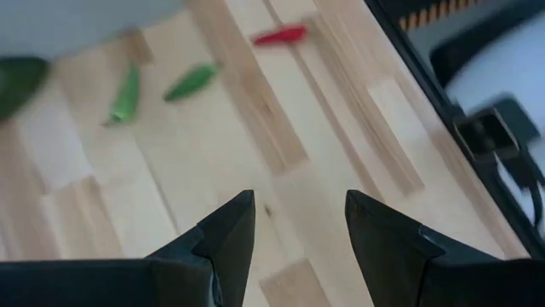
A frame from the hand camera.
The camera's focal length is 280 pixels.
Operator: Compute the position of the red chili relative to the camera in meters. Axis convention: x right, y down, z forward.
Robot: (0.005, -0.118, 0.273)
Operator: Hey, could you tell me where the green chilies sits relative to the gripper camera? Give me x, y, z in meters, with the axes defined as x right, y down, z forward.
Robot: (-0.132, -0.055, 0.243)
